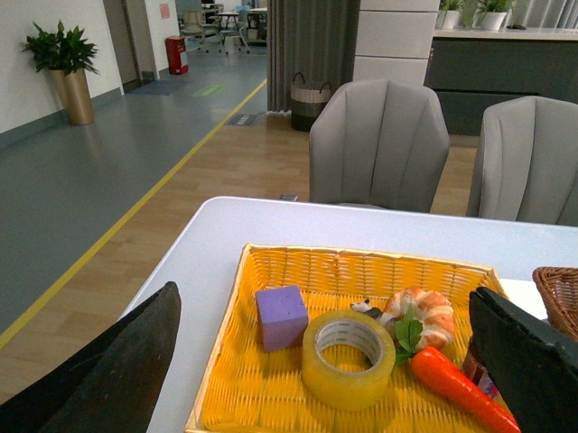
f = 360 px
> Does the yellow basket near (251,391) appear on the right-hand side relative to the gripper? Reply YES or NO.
NO
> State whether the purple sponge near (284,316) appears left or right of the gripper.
left
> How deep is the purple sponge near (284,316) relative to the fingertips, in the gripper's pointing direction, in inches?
9.8 in
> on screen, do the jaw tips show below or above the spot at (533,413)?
above
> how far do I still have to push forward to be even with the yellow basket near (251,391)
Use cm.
19.0 cm
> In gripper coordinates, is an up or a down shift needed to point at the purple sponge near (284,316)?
down
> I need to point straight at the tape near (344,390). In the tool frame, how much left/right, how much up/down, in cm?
5.2 cm right, then 28.2 cm down
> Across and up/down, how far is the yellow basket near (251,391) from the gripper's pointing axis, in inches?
2.1 in left, then 12.6 in down
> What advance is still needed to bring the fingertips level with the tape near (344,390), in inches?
6.5 in
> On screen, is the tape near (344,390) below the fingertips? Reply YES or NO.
YES
